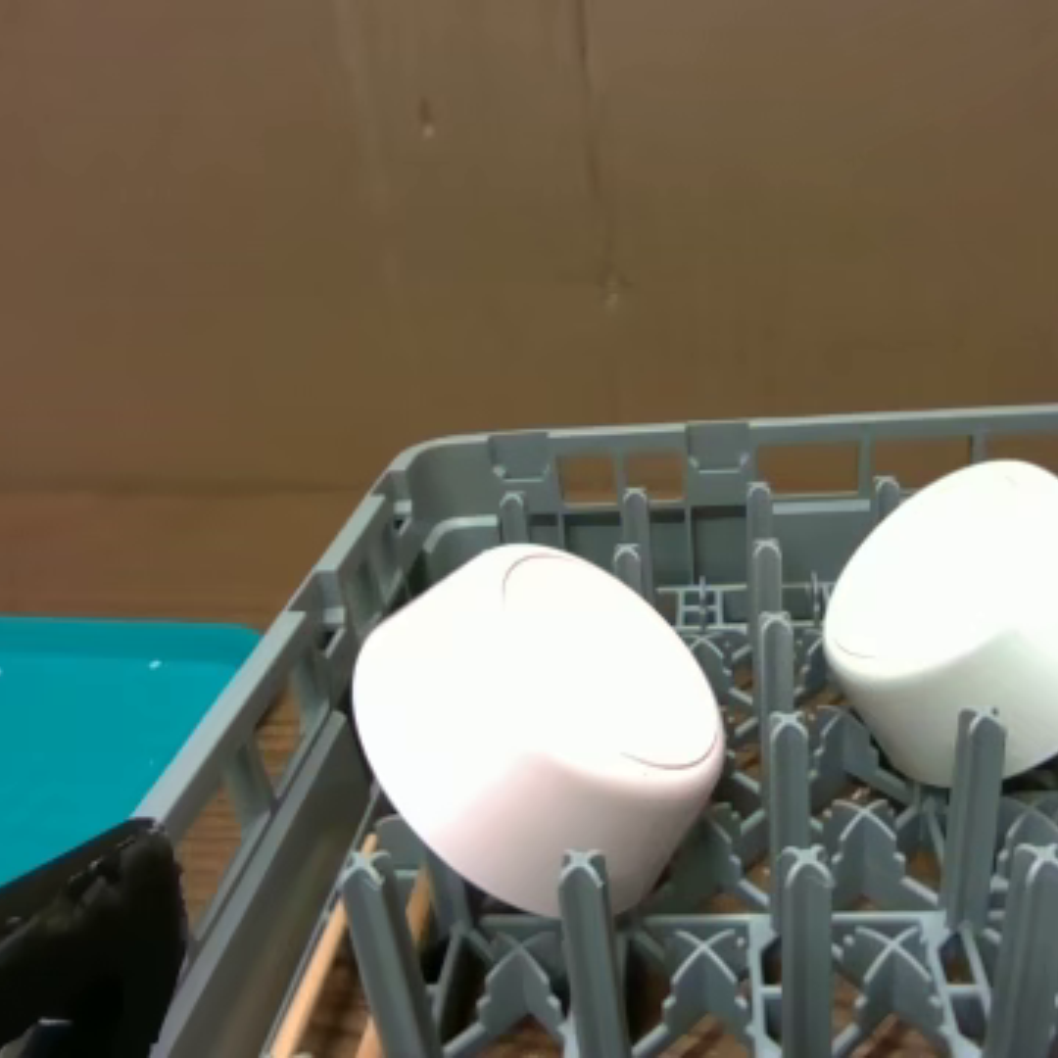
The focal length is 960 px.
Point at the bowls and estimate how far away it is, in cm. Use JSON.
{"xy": [539, 721], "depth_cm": 24.5}
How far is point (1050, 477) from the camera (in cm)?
31.5
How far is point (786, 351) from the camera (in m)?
0.57
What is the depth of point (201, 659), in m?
0.48
